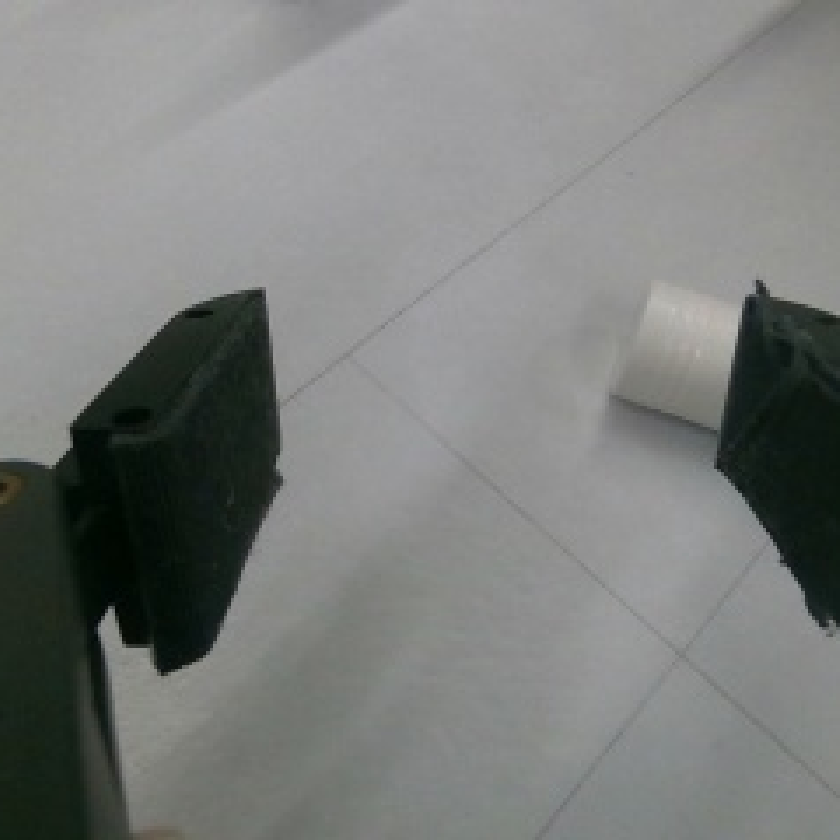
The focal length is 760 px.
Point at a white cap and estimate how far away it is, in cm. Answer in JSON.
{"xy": [677, 362], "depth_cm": 14.9}
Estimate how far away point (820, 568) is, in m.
0.09
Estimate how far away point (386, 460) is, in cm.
15.5
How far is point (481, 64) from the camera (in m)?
0.22
